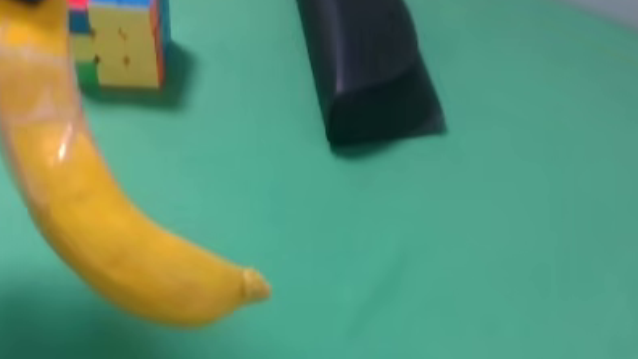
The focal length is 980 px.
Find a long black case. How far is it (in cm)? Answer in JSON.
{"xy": [363, 47], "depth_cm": 56.4}
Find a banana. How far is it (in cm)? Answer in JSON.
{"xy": [81, 198], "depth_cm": 34.3}
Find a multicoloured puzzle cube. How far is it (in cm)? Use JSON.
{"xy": [120, 21], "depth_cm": 58.0}
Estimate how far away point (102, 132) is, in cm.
57.9
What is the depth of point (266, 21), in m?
0.65
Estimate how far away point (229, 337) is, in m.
0.48
